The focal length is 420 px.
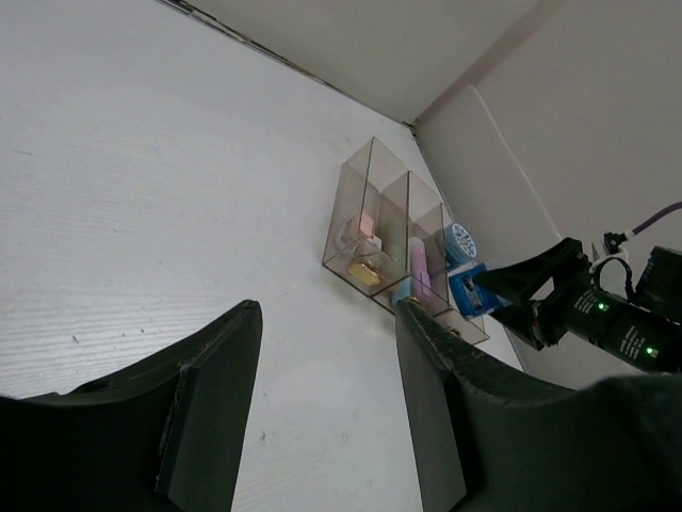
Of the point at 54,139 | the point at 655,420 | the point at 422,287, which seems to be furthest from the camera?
the point at 422,287

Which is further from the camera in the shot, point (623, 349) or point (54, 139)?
point (623, 349)

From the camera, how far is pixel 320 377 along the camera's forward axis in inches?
15.68

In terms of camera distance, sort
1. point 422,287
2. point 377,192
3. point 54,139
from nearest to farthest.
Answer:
point 54,139 < point 422,287 < point 377,192

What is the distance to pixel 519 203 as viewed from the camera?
0.823m

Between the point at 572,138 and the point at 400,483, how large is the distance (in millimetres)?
678

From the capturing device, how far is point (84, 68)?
37.5cm

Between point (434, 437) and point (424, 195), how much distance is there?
60.1 cm

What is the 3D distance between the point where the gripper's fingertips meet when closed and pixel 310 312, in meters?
0.285

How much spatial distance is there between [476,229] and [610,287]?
1.521 feet

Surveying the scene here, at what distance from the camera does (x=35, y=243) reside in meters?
0.277

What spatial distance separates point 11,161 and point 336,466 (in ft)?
1.133

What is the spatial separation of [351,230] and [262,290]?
13.2 centimetres

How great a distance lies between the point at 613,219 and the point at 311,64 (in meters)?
0.585

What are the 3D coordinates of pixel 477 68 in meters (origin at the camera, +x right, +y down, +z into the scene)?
(0.285, -0.410, 0.880)

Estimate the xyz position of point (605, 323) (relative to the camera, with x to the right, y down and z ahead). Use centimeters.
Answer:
(25.4, 6.0, 40.1)

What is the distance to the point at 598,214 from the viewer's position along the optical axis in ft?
2.394

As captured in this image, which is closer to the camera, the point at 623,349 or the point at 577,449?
the point at 577,449

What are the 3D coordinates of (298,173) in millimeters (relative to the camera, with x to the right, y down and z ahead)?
(-58, -114, 535)

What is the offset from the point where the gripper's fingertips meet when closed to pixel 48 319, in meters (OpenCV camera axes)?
(-0.181, 0.020, 0.112)

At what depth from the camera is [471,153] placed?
0.896 m

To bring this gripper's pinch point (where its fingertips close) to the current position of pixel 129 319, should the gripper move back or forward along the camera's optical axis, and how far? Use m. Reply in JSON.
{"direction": "forward", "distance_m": 0.148}

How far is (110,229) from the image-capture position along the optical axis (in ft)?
1.048

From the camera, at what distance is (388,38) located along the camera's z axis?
0.729m

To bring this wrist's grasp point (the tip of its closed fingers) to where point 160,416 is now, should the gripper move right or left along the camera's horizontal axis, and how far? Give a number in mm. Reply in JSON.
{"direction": "left", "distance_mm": 24}

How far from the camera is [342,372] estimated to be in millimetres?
422

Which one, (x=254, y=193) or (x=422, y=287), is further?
(x=422, y=287)
